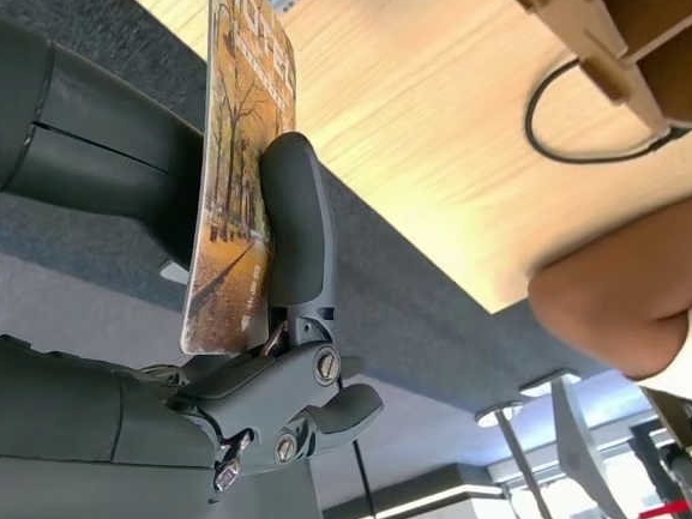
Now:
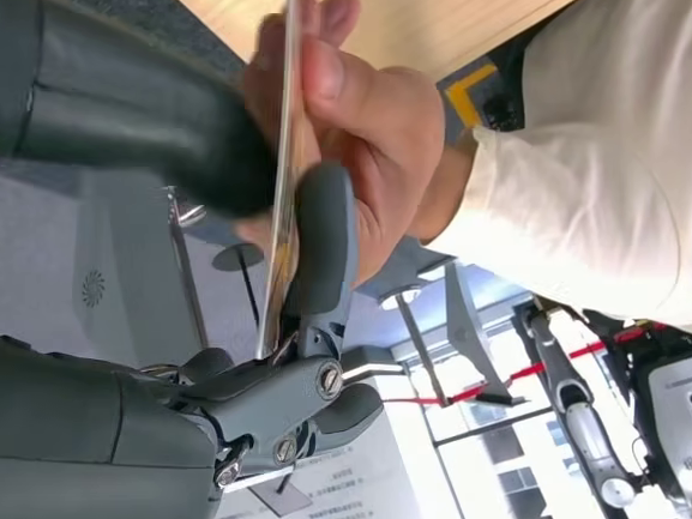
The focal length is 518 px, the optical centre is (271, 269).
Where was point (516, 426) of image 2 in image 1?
out of view
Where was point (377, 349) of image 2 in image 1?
[472, 468]
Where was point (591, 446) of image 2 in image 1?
out of view
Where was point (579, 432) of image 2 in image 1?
out of view
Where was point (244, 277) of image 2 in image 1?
hidden
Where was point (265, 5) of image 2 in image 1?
[454, 219]
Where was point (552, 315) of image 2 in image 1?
out of view
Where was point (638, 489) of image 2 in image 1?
out of view
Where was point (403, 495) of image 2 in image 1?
out of view
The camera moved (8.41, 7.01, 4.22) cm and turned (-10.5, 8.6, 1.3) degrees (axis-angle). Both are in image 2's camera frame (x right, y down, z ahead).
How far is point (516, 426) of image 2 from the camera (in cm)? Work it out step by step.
Match in image 1: out of view, so can't triangulate
Estimated depth ≈ 415.8 cm
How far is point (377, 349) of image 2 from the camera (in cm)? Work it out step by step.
Match in image 1: (472, 468)
Lens distortion: small
With the camera's turn undone = (472, 468) rotated by (10.5, -8.6, -1.3) degrees = (382, 356)
Parallax in y = 356 − 349 = 7 px, too small to triangulate
Estimated depth ≈ 487.5 cm
